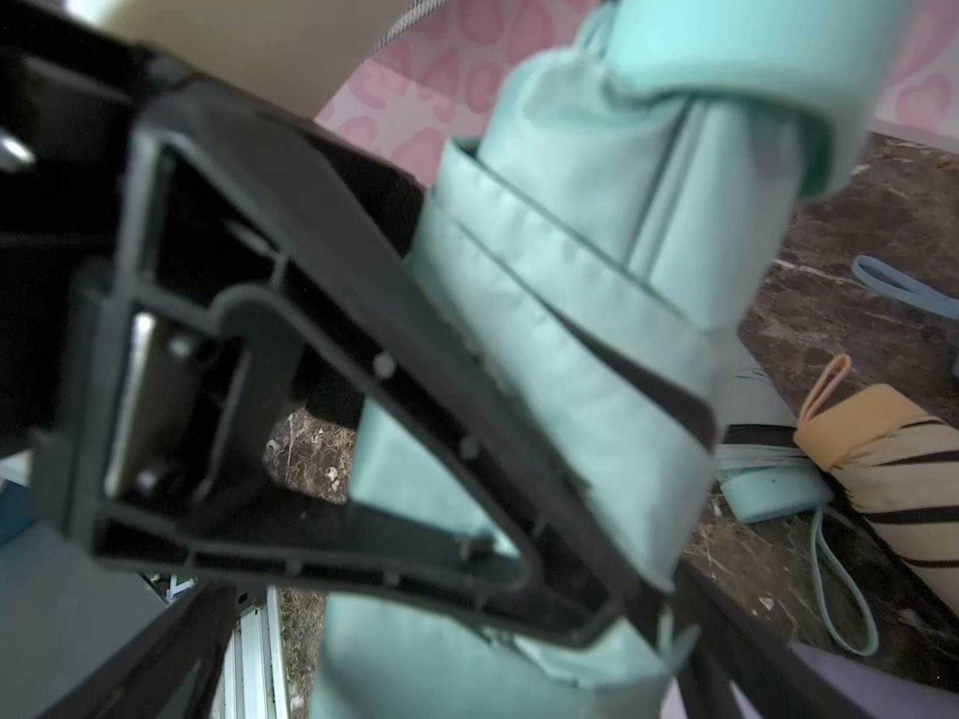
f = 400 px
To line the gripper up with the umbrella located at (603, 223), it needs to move 0.020 m to the right.
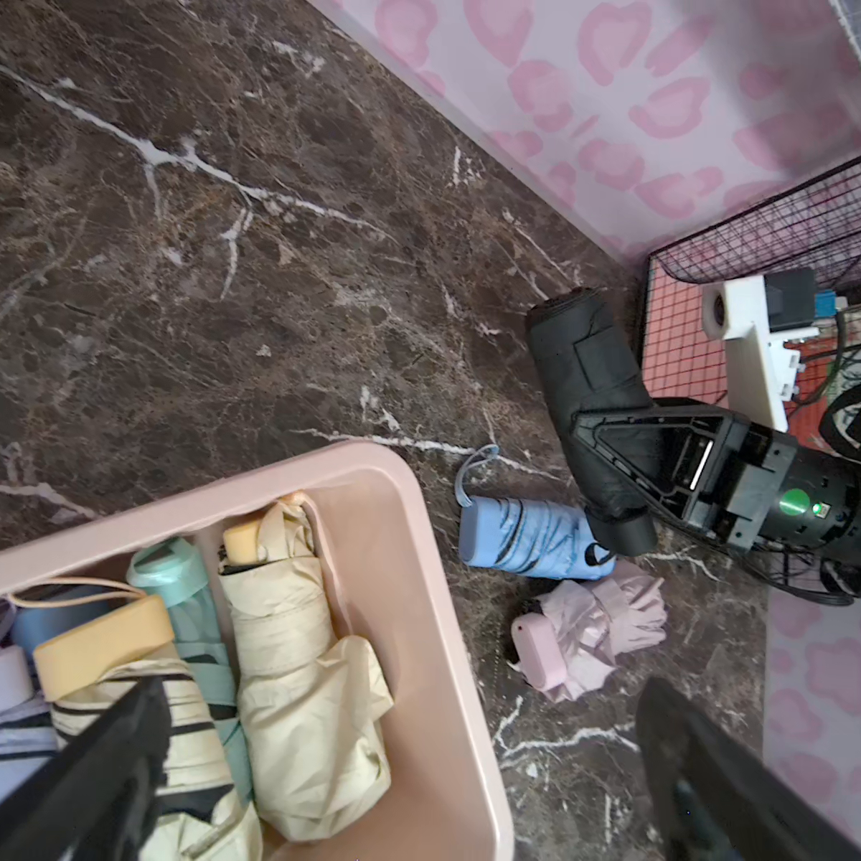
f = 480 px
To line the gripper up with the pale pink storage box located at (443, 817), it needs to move 0.022 m to the right.
